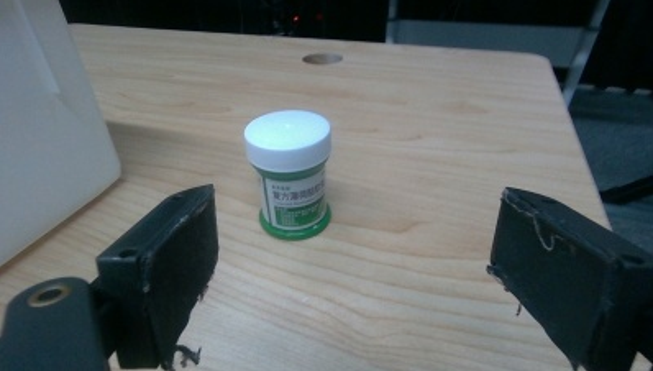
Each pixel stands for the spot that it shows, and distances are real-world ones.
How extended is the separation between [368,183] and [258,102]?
16.1cm

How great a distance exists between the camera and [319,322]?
14.5cm

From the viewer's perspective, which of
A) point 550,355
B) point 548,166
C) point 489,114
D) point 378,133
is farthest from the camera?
point 489,114

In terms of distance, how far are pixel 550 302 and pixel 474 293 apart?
3.35 inches

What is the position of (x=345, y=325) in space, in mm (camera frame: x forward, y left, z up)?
(144, -8, -57)

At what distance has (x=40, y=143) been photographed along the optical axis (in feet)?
0.575

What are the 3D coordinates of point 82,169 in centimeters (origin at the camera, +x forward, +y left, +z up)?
(20.1, 14.0, 0.9)

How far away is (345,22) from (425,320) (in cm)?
211.9

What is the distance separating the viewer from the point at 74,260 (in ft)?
0.576

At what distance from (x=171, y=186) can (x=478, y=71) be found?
1.105 ft

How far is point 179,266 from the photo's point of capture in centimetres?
7.3

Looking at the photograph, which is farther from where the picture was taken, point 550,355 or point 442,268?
point 442,268

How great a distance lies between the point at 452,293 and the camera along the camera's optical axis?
0.515 ft

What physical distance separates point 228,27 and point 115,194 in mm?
1996

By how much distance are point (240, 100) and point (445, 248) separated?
240mm

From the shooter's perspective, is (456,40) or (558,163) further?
(456,40)

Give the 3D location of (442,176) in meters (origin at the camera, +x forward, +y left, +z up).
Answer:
(0.230, -0.074, 0.006)

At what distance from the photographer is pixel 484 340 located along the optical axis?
0.138 m

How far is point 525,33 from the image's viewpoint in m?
1.442

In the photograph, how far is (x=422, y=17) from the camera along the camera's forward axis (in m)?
1.677

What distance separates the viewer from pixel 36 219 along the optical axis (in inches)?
7.11

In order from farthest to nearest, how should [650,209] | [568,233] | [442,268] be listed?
[650,209] > [442,268] > [568,233]

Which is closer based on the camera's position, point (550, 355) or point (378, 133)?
point (550, 355)
